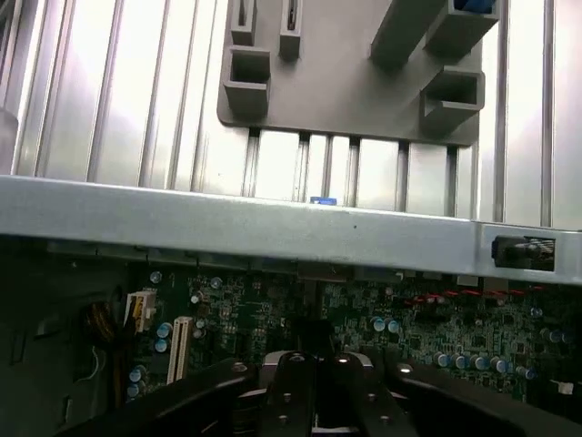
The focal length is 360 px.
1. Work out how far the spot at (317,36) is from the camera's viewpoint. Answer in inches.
11 in
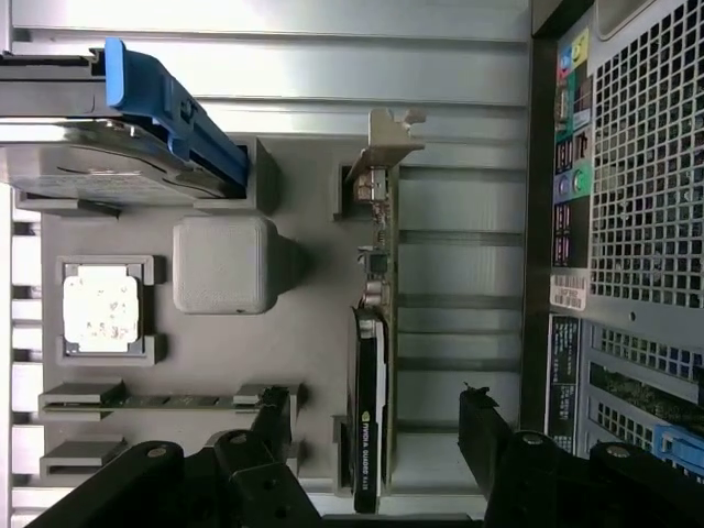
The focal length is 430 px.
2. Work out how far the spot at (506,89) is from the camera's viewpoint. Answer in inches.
10 in
